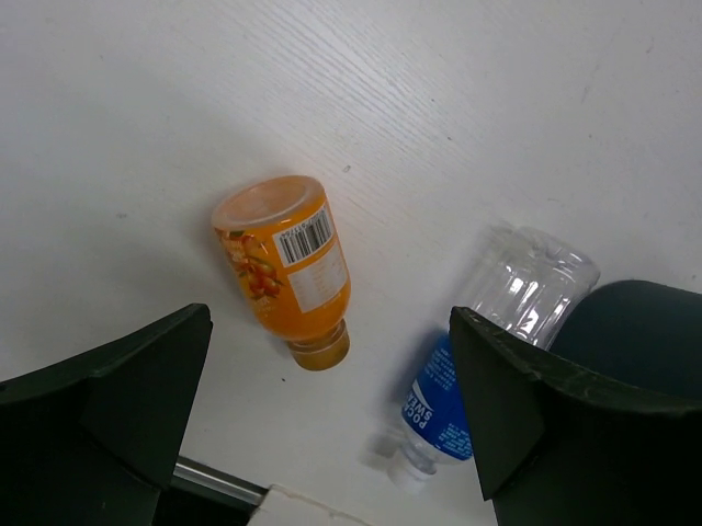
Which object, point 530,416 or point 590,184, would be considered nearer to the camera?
point 530,416

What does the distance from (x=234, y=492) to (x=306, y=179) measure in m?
0.244

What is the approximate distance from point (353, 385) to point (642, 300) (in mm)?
233

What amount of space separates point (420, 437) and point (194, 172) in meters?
0.229

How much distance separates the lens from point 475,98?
0.958ft

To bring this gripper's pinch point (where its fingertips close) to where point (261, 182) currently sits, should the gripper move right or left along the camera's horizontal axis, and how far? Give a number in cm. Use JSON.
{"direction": "left", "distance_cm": 4.6}

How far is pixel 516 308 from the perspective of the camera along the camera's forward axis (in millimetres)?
344

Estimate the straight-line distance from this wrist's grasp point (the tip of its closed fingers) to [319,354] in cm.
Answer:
12.0

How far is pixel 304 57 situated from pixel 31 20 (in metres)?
0.144

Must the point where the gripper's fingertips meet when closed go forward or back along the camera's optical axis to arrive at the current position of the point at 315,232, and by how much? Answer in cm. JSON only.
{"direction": "forward", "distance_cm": 6.9}

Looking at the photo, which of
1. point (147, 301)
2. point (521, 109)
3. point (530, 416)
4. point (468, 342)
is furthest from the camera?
point (521, 109)

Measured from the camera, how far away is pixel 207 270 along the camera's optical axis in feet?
0.914

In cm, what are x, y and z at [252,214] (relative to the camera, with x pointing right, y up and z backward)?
(-4.6, 2.7, -22.2)

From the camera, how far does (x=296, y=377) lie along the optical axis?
315 millimetres

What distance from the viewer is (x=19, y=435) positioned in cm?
6.5

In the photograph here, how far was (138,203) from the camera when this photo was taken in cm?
25.8

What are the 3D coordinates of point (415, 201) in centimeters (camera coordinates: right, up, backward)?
(5.1, 4.6, -30.1)

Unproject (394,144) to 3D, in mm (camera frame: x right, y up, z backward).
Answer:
(34, 82, -287)

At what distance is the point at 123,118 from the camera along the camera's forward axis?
24.5cm

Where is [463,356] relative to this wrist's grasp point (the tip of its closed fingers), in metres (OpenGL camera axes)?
(0.042, -0.011, 0.017)

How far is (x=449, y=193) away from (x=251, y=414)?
214mm

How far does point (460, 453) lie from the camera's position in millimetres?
291

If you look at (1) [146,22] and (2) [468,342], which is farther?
(1) [146,22]

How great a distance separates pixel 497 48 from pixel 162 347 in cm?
28.5

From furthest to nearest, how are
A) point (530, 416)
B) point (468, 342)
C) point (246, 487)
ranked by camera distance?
1. point (246, 487)
2. point (468, 342)
3. point (530, 416)

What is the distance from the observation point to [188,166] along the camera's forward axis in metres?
0.260
